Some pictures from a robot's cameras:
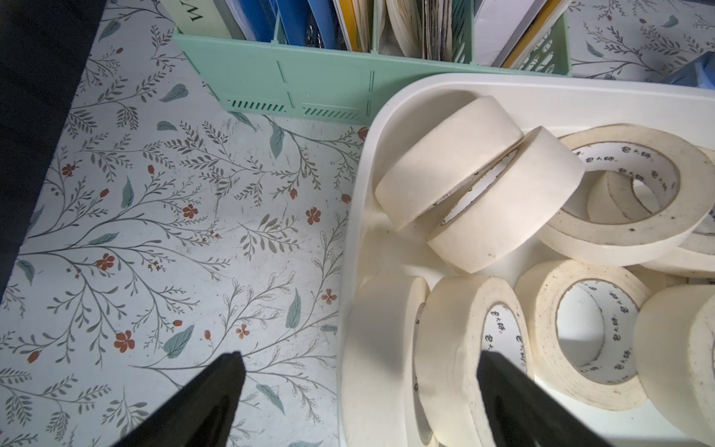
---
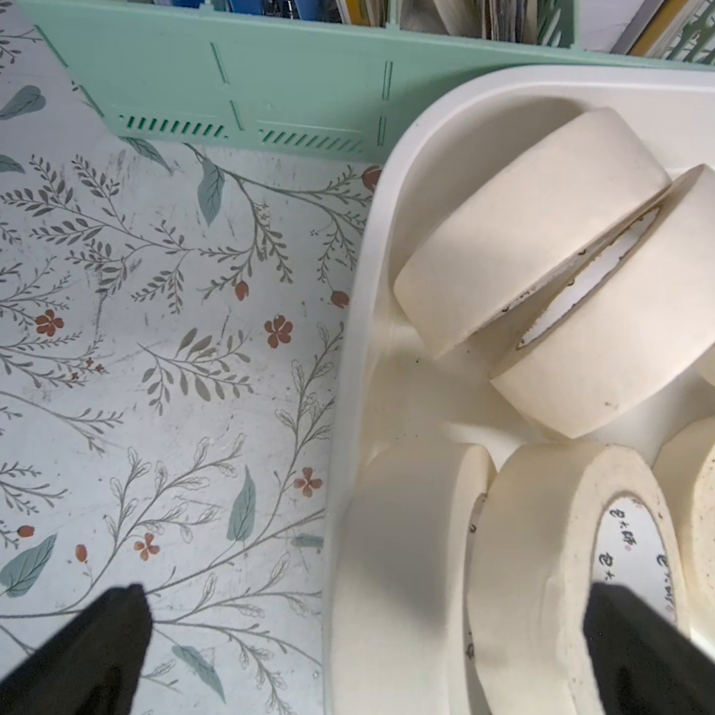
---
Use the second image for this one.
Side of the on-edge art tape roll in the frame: right.
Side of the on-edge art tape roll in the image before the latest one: right.
